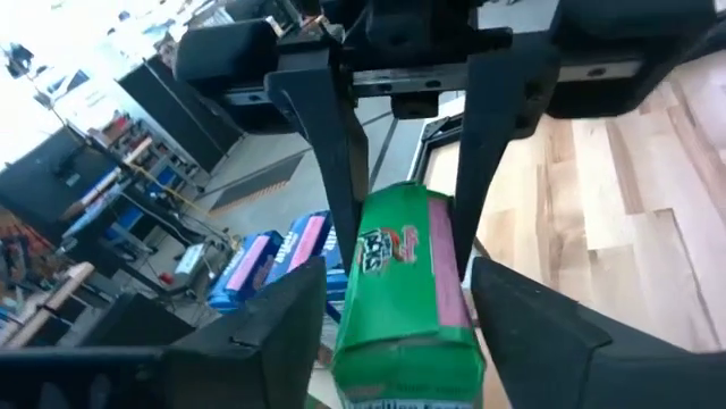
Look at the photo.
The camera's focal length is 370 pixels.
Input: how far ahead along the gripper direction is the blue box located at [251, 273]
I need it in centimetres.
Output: 16.1 centimetres
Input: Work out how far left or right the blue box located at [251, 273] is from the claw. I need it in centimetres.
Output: left by 10.3 centimetres
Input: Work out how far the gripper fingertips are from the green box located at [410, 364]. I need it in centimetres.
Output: 3.0 centimetres
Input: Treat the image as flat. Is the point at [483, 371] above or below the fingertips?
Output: below
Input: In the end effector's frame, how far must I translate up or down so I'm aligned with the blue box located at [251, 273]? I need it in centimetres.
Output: down by 9.4 centimetres
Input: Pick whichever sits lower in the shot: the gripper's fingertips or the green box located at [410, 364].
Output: the green box located at [410, 364]
